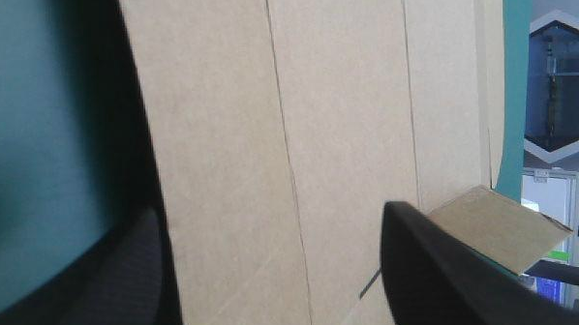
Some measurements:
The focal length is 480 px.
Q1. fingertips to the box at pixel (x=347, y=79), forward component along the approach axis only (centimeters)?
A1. 17.9

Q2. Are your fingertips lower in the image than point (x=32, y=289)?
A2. no

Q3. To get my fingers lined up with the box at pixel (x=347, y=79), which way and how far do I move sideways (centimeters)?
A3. right by 5.0

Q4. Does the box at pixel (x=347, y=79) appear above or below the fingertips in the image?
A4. above

